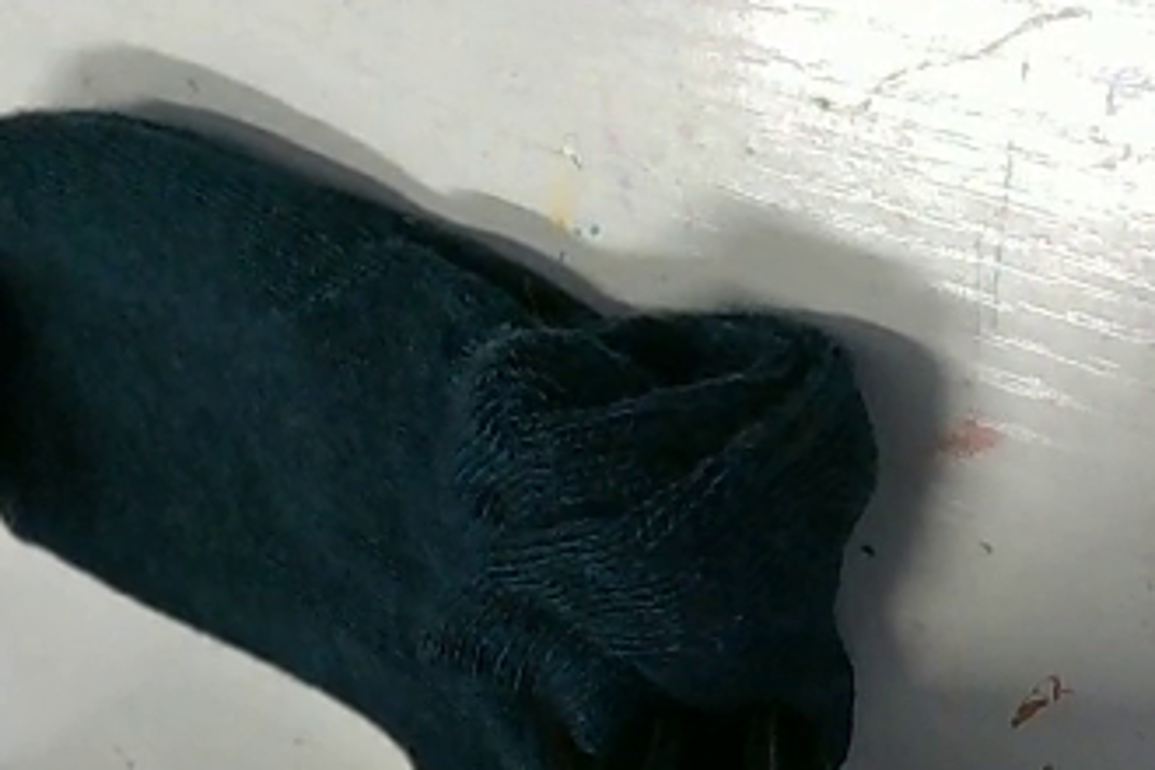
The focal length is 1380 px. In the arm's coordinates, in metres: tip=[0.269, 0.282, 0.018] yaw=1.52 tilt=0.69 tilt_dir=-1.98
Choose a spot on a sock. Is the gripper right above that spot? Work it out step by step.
Sock: at (526, 523)
Going straight down, the gripper lands at: (767, 690)
Error right in the image: about -0.011 m
Error up in the image: about 0.031 m
Image right, in the arm's axes = (cos(yaw), sin(yaw)) = (cos(1.52), sin(1.52)) = (0.051, 0.999)
Image up, in the arm's axes = (-sin(yaw), cos(yaw)) = (-0.999, 0.051)
Move = error right * image right + error up * image up = -0.011 * (0.051, 0.999) + 0.031 * (-0.999, 0.051) = (-0.032, -0.009) m
Goal = tip + move = (0.269, 0.282) + (-0.032, -0.009) = (0.237, 0.273) m
Distance to move = sqrt((-0.032)^2 + (-0.009)^2) = 0.033 m
Lined up (within 0.02 m)? 0.033 >= 0.02, so no
